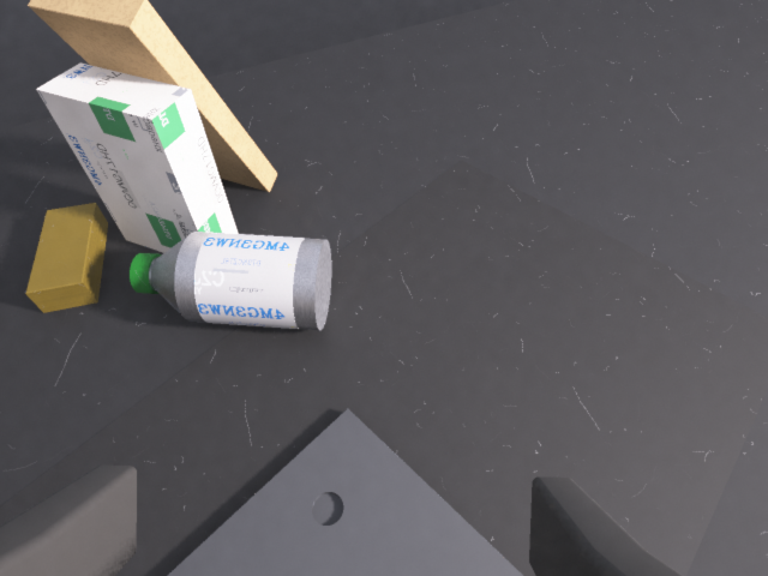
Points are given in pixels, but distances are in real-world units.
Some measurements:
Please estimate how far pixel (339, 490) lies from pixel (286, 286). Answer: 132 mm
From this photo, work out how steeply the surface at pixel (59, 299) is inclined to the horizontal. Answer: 90°
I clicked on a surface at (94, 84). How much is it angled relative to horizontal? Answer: 0°
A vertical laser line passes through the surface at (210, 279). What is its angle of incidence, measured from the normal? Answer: 40°
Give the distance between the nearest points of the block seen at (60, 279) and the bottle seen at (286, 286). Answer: 46 mm
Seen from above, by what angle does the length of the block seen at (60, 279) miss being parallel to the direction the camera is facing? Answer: 16°
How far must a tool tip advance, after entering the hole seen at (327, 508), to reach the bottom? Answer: 4 mm
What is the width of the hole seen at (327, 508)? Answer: 19 mm
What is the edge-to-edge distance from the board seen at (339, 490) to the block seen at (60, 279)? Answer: 212 mm
